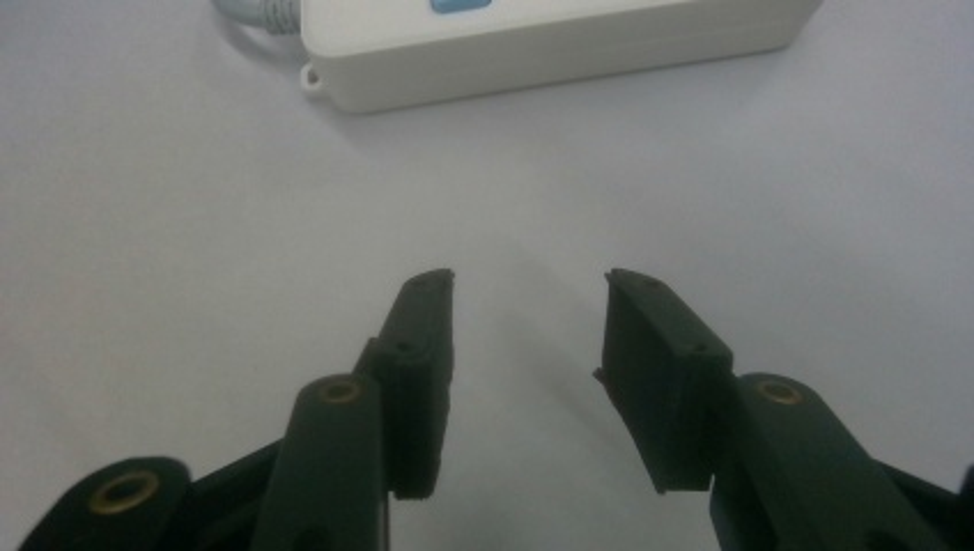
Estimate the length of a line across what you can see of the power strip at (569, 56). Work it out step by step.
Physical span ~ 13.6 cm
Edges: (311, 56), (729, 56)
Span in the image = 729 - 311 = 418 px
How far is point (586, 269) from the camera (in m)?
0.150
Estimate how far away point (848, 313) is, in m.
0.141
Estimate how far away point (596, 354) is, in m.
0.142
